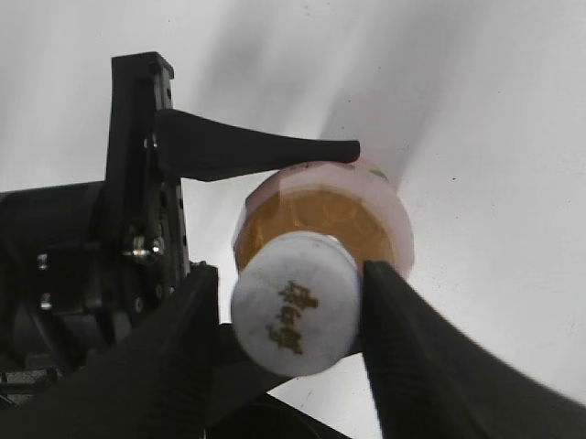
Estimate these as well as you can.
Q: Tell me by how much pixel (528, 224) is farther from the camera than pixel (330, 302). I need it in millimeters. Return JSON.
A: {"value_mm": 200}
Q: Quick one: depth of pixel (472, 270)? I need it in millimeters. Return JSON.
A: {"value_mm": 307}
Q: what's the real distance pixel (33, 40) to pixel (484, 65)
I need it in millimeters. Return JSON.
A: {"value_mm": 323}
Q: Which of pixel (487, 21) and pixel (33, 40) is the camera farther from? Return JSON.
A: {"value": "pixel (33, 40)"}
